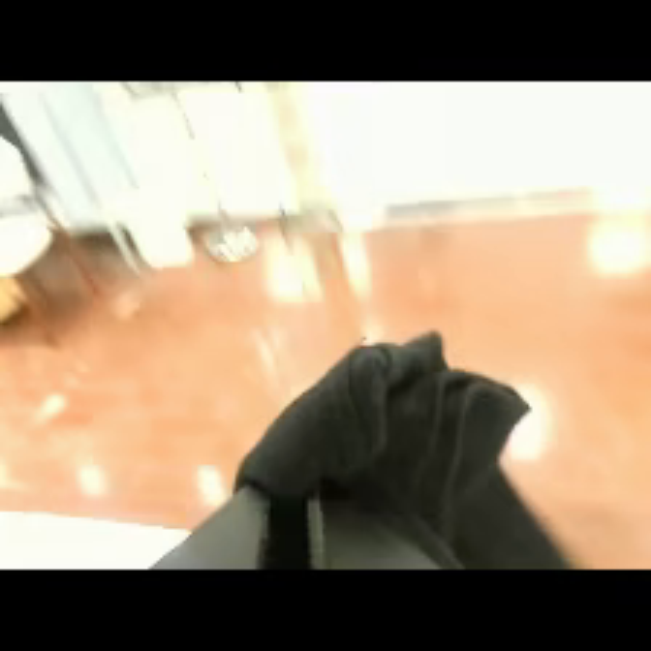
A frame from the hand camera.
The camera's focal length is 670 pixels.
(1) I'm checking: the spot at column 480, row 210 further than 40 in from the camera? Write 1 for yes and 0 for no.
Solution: 1
